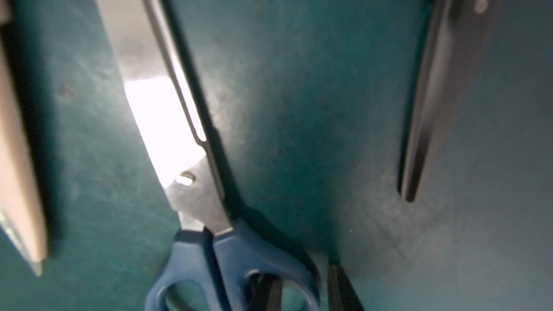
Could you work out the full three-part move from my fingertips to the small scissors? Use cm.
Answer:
Left: 2.6 cm, up: 2.4 cm and back: 0.6 cm
